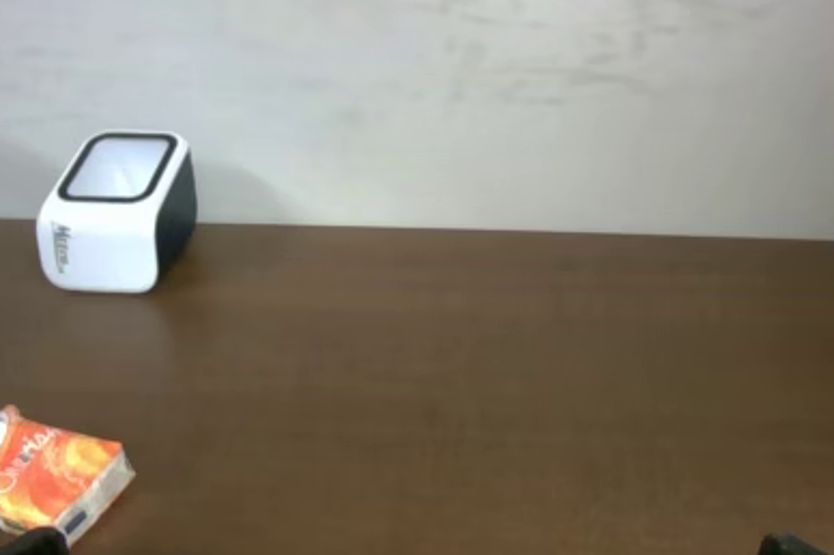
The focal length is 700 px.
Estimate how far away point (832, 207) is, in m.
0.604
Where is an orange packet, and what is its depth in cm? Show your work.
Pixel: (24, 474)
Opposite edges: (7, 531), (44, 425)
Span in pixels = sqrt((44 - 7)^2 + (531 - 425)^2) = 112 px
Real span: about 4.9 cm
Depth = focal length * real span / span in pixels = 700 * 4.9 / 112 = 30.6 cm
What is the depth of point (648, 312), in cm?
50.3
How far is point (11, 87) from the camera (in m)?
0.593
